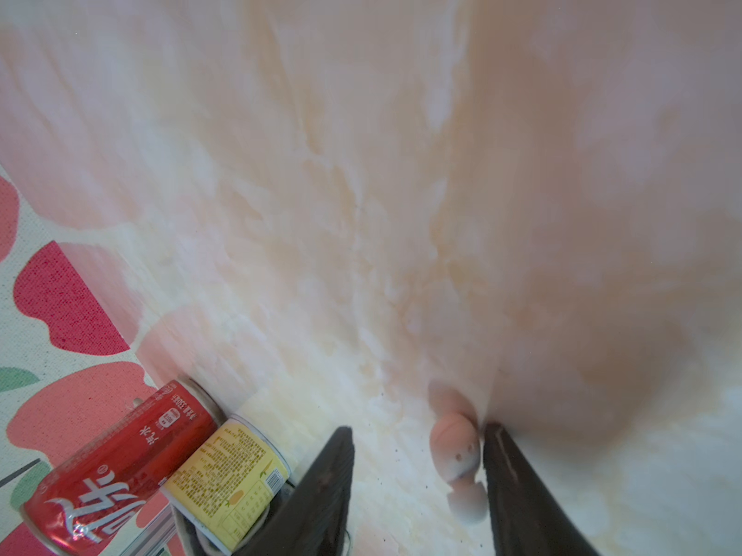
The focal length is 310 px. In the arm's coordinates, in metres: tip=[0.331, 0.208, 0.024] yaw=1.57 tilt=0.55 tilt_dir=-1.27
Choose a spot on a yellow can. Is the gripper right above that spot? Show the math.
Yellow can: at (223, 487)
Going straight down, the gripper lands at: (428, 426)
Error right in the picture ≈ -0.151 m
Error up in the picture ≈ -0.163 m
Picture right, in the arm's axes = (cos(yaw), sin(yaw)) = (cos(1.57), sin(1.57)) = (0.001, 1.000)
Picture up, in the arm's axes = (-sin(yaw), cos(yaw)) = (-1.000, 0.001)
Move = error right × picture right + error up × picture up = -0.151 × (0.001, 1.000) + (-0.163) × (-1.000, 0.001) = (0.163, -0.151) m
Goal = tip + move = (0.331, 0.208) + (0.163, -0.151) = (0.494, 0.057) m
Distance to move = √(0.163² + (-0.151)²) = 0.222 m
Lined up (within 0.02 m)? 0.222 ≥ 0.02, so no
